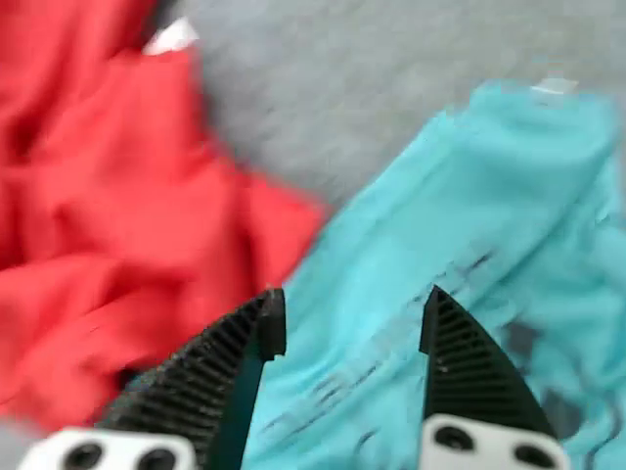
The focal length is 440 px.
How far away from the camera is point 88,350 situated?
0.673 feet

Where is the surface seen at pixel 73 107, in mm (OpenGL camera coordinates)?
(-114, 61, -224)

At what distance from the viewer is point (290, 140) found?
0.22m

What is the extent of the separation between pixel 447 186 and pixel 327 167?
2.39 inches

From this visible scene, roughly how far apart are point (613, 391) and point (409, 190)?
0.470 feet

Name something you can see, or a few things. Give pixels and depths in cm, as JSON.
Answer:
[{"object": "red shirt", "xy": [118, 225], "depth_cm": 21.6}, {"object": "teal shirt", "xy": [460, 225], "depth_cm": 22.3}]

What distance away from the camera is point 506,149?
22.1 cm

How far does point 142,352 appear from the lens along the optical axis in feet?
0.67

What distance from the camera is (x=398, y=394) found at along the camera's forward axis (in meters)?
0.22

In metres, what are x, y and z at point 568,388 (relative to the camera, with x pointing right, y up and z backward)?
(0.134, -0.080, -0.224)

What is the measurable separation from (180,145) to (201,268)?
62 millimetres

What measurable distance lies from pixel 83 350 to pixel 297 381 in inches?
3.98

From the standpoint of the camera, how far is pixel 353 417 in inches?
8.63

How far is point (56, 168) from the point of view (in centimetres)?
21.9

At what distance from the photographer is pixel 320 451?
0.22 m
